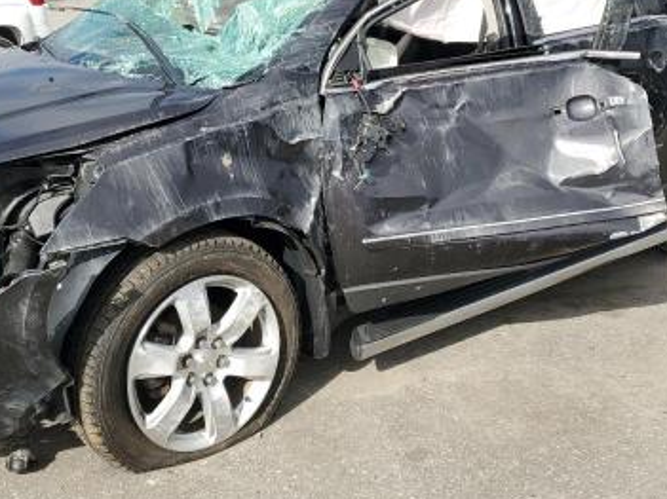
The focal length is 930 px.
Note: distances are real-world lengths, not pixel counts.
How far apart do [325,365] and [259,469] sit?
2.84 ft

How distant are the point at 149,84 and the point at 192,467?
138 centimetres

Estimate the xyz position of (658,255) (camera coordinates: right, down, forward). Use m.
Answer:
(1.83, 0.03, 5.37)

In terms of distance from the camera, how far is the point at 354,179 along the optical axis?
335 centimetres

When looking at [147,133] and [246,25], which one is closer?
[147,133]

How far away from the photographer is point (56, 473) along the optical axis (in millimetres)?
3248

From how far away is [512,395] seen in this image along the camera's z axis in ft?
12.5

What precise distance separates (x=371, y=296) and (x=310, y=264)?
298 mm

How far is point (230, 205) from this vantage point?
3077 mm

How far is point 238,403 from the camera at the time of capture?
11.3 feet

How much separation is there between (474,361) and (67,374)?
6.11 ft

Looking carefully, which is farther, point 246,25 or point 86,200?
point 246,25

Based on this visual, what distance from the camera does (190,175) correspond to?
301 centimetres

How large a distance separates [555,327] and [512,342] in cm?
29

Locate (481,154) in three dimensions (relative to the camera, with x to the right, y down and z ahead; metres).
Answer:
(0.57, -0.37, 3.63)

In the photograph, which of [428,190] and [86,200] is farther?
[428,190]

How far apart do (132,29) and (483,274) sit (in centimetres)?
184

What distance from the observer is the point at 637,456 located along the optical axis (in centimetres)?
336

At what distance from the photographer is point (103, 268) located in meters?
2.89

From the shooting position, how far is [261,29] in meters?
3.56

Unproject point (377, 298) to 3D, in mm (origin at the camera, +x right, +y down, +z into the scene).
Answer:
(164, 185, 3549)
